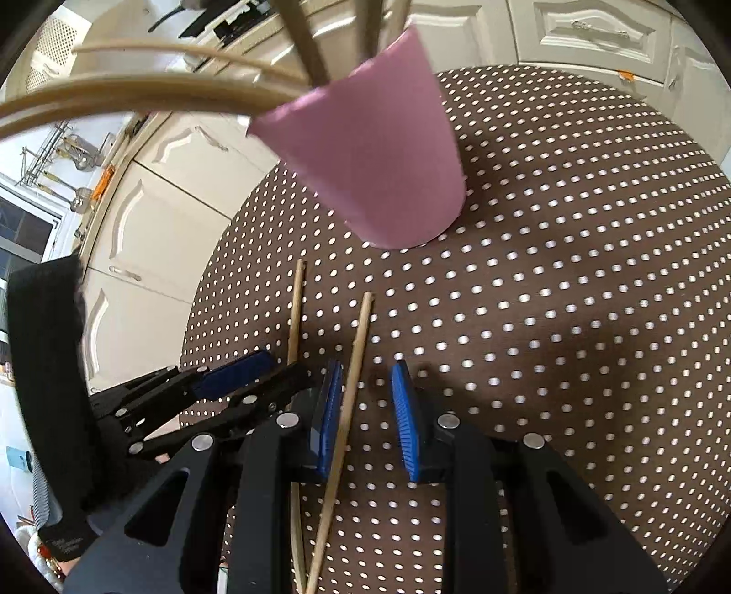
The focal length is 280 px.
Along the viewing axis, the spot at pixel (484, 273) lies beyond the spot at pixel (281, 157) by 4.0 centimetres.
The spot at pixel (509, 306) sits 12.5 centimetres from the camera.
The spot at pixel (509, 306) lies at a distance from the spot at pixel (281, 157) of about 12.1 centimetres.
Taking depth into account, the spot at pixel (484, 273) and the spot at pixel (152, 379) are 19.7 centimetres apart.
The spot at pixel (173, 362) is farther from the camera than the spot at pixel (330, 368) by 77.9 centimetres.
